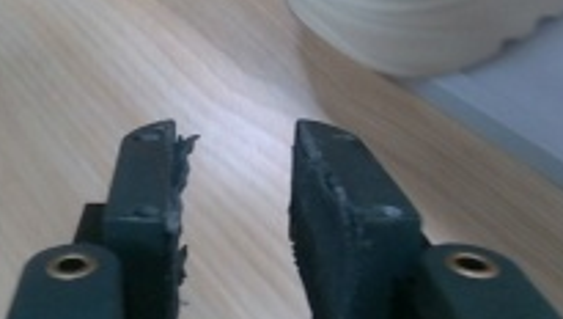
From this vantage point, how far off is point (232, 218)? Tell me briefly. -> The camera is 21.4 cm from point (232, 218).
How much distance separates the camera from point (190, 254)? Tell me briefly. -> About 20.9 cm from the camera.
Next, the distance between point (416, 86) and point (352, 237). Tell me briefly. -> It comes to 15.9 cm.
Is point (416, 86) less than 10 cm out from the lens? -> No
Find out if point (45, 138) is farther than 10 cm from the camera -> Yes
